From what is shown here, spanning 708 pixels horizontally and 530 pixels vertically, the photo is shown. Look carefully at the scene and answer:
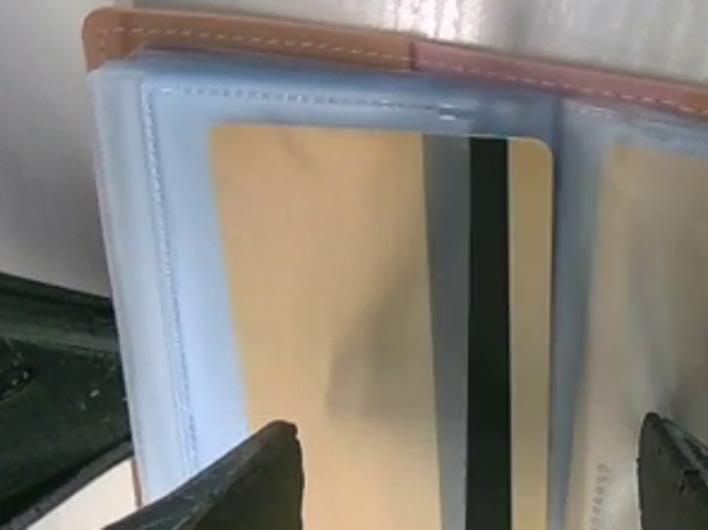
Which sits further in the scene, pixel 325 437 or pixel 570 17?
pixel 325 437

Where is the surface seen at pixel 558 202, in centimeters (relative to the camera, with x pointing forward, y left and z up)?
(13.8, -3.0, 0.9)

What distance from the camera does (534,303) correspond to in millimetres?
142

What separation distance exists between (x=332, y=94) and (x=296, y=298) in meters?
0.034

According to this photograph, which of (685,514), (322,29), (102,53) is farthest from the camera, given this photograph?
(102,53)

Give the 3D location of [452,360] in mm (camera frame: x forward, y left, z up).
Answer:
(151, -16, -16)

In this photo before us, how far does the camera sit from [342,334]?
0.512 feet

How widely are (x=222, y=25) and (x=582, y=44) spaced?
0.205ft

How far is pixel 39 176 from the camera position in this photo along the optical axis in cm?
20.6

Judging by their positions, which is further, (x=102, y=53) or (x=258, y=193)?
(x=102, y=53)

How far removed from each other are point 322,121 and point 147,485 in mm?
81

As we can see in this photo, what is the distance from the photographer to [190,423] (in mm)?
173

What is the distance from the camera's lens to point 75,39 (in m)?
0.185

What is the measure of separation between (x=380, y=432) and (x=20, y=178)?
3.91 inches

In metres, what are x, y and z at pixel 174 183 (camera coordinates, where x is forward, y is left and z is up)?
(0.156, 0.028, 0.013)

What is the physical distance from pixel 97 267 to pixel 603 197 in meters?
0.117

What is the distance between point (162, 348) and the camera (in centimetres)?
16.8

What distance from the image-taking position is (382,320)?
6.00 inches

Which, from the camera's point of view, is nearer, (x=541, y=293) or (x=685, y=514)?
(x=685, y=514)

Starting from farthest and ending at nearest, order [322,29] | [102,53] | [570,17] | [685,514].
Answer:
[102,53] → [322,29] → [570,17] → [685,514]

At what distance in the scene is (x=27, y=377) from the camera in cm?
17.4

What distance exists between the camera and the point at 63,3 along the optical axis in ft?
0.603

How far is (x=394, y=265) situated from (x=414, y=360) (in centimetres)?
1.7
